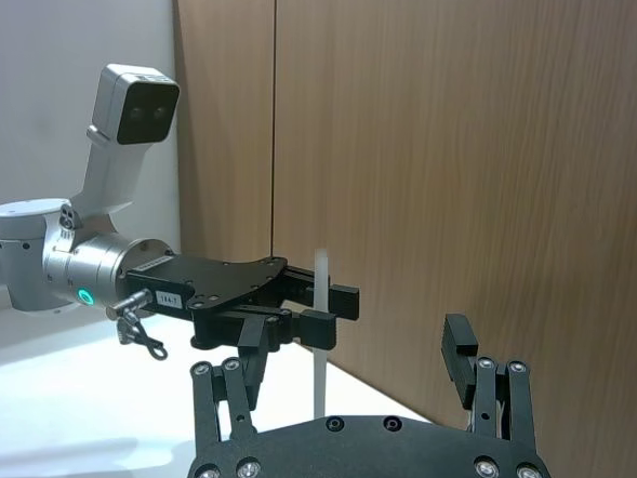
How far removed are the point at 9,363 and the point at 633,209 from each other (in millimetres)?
799

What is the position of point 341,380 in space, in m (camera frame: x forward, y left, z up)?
(0.611, -0.033, -0.203)

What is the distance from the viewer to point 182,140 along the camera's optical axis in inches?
36.70

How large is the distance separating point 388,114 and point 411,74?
0.173 feet

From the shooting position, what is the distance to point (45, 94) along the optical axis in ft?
2.55

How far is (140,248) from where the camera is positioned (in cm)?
29.2

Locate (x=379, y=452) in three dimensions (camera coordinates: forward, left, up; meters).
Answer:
(0.117, -0.017, -0.059)

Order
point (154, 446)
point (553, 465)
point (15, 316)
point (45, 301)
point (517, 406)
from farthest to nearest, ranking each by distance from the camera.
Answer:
point (15, 316) → point (154, 446) → point (553, 465) → point (45, 301) → point (517, 406)

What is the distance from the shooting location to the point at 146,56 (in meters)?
0.87

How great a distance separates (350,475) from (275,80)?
63.8 cm

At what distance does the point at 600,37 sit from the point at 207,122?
2.225 feet

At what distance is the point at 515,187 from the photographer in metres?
0.41

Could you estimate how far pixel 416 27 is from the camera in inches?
18.35

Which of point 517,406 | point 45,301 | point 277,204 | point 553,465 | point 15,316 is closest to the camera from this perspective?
point 517,406

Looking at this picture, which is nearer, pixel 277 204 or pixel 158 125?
pixel 158 125

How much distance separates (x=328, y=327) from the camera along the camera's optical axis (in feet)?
0.75

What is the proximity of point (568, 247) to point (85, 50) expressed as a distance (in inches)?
33.99

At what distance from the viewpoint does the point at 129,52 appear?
0.84 metres

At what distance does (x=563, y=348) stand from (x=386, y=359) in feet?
0.76

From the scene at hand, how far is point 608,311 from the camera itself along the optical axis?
0.36m

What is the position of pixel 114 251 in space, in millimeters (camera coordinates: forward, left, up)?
(288, 137, -8)

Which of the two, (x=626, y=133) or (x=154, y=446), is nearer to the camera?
(x=626, y=133)

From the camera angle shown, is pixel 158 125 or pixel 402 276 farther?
pixel 402 276
